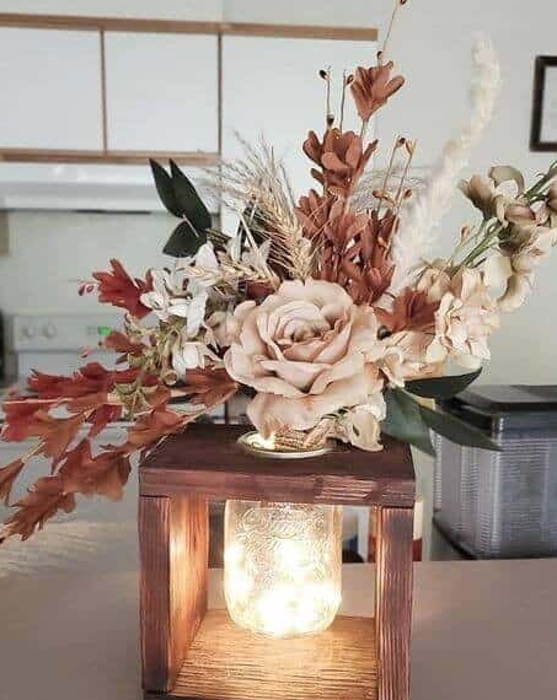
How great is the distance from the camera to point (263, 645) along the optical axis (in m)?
0.75

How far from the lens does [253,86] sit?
2.67m

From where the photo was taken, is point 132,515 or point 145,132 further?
point 145,132

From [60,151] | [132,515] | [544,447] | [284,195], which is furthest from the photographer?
[60,151]

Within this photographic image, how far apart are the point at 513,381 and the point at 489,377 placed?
4.0 inches

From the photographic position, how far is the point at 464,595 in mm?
899

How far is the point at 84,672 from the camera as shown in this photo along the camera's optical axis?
72 centimetres

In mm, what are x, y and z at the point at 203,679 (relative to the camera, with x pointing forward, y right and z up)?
(679, -68, -301)

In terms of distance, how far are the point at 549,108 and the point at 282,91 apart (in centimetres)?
115

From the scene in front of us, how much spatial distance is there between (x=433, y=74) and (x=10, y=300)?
1.93 metres

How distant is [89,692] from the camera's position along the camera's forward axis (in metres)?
0.69

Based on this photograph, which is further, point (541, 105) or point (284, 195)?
point (541, 105)

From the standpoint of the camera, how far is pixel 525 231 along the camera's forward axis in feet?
2.04

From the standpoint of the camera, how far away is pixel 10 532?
24.3 inches

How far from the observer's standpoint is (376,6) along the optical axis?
2.97m

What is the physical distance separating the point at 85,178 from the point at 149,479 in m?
2.24

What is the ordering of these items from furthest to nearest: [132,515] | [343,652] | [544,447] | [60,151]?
1. [60,151]
2. [132,515]
3. [544,447]
4. [343,652]

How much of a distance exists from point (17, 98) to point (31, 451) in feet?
7.51

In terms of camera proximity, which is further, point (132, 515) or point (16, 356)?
point (16, 356)

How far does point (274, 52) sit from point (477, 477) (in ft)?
6.79

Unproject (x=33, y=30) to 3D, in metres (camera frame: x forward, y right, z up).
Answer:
(2.55, -0.83, 1.09)

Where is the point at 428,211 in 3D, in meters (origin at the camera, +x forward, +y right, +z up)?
(0.60, 0.12, 0.11)

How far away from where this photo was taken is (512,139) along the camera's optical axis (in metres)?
3.09
